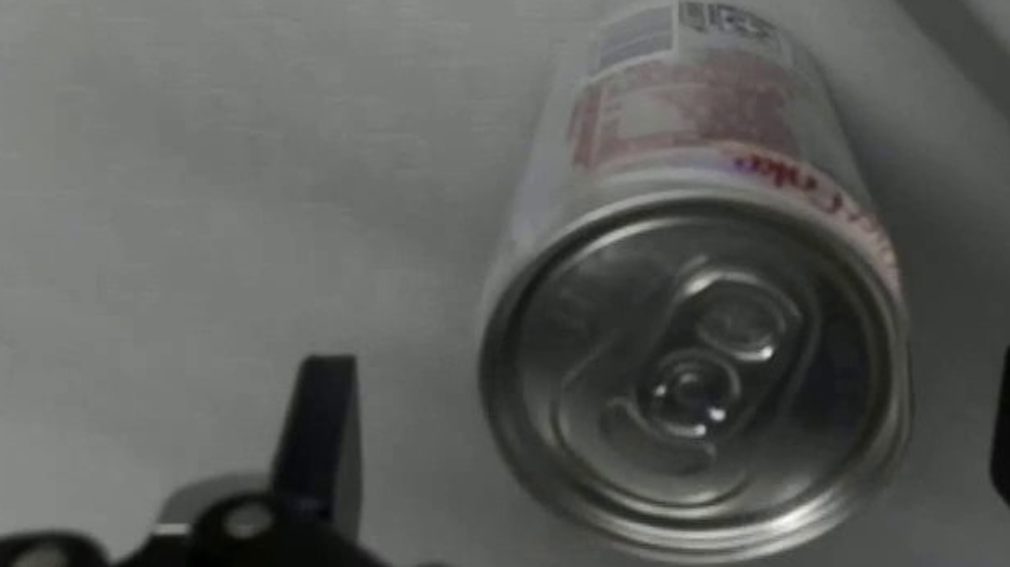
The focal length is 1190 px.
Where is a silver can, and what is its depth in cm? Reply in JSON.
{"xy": [694, 311], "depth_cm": 13.9}
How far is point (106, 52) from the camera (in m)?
0.243
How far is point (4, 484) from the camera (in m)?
0.295
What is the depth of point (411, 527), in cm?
28.0
